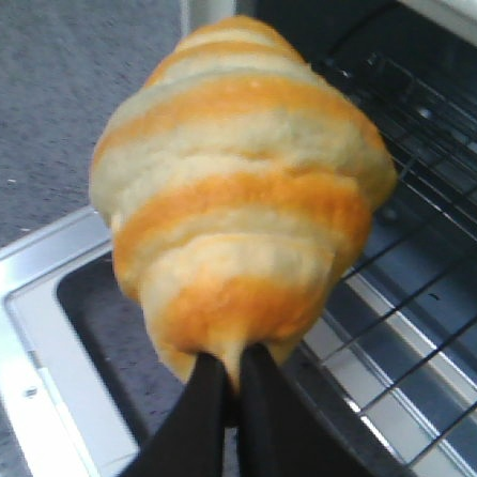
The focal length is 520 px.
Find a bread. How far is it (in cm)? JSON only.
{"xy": [242, 203], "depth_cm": 11.1}
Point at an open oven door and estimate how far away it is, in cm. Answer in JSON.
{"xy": [28, 353], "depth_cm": 25.4}
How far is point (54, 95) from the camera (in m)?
0.409
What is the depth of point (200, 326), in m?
0.107
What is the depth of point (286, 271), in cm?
11.0
